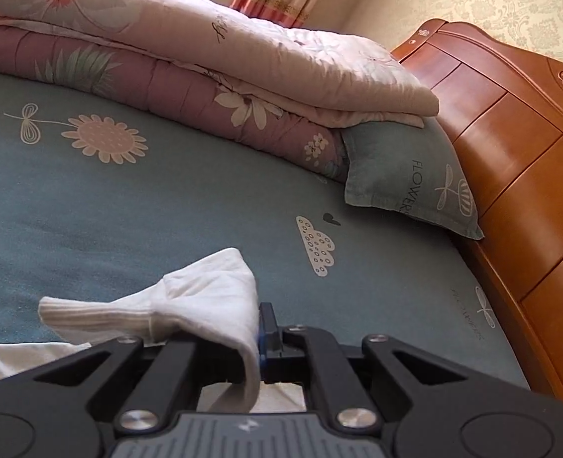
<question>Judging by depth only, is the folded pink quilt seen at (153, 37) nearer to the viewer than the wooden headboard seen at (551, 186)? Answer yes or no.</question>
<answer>yes</answer>
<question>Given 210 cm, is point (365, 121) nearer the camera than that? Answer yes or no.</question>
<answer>yes</answer>
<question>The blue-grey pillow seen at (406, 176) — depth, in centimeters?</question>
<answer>About 77.9 cm.</answer>
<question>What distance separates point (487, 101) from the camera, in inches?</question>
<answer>The camera is 40.1 in from point (487, 101).</answer>
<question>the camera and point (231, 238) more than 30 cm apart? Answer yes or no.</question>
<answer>yes</answer>
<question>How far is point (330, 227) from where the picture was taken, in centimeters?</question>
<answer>Estimated at 69.7 cm.</answer>
